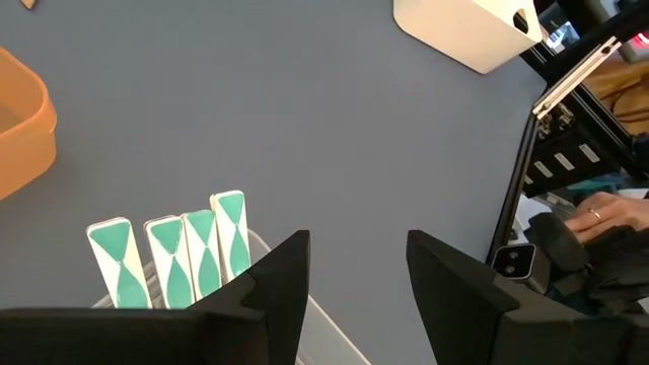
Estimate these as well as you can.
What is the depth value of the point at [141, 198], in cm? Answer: The depth is 22.1 cm.
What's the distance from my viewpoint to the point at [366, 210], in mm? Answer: 309 mm from the camera.
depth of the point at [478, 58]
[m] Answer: 0.463 m from the camera.
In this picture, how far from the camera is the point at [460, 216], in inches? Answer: Somewhere near 14.5 in.
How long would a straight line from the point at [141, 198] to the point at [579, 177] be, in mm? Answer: Looks like 770 mm.
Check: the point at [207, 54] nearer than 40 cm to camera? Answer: yes
